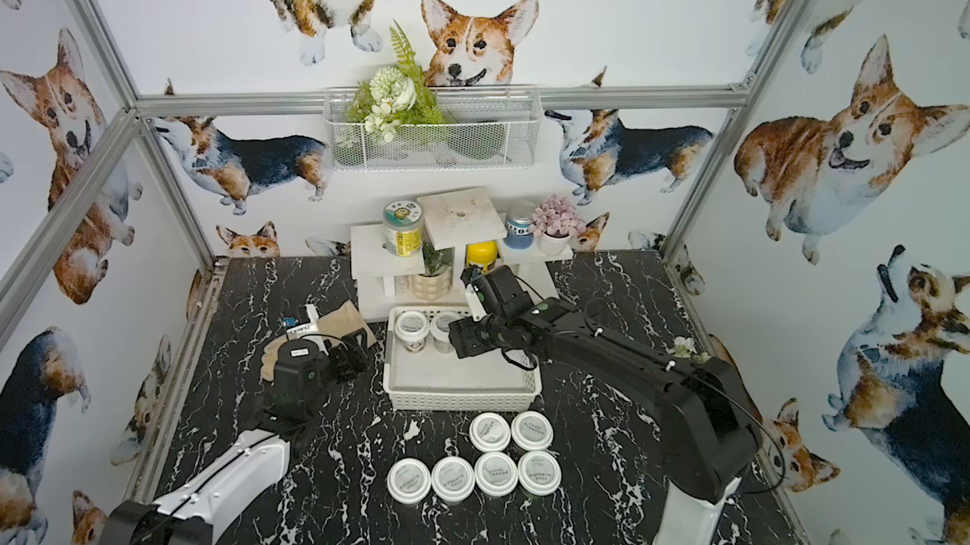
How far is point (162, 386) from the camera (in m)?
1.058
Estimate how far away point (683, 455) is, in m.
0.501
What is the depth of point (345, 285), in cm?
118.6
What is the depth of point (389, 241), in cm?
100.4
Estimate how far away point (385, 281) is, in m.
1.108
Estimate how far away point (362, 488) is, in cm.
87.0
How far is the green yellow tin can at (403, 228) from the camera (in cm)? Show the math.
Real span ≈ 11.4 cm
Edge pixels: (403, 200), (403, 256)
Span in the image = 256 - 200 = 56 px
Focal length ≈ 490 px
Distance = focal length · real span / span in the image = 490 · 11.4 / 56 = 99.8 cm
